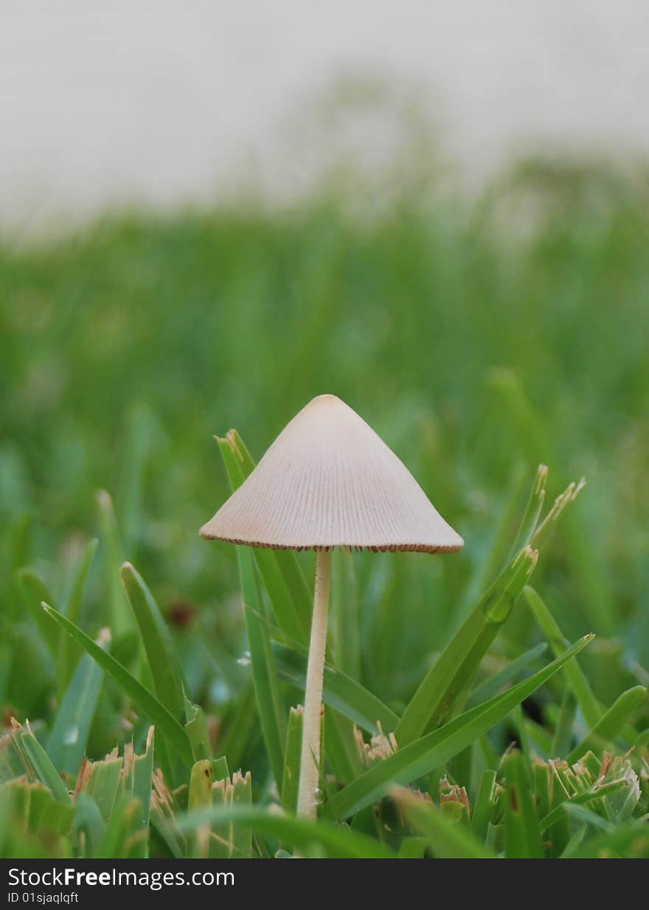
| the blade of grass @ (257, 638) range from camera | 25 centimetres. |
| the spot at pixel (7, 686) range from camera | 29 centimetres. |
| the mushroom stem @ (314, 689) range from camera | 22 centimetres. |
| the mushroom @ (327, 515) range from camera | 20 centimetres. |
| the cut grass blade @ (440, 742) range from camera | 22 centimetres. |
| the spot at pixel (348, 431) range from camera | 22 centimetres. |
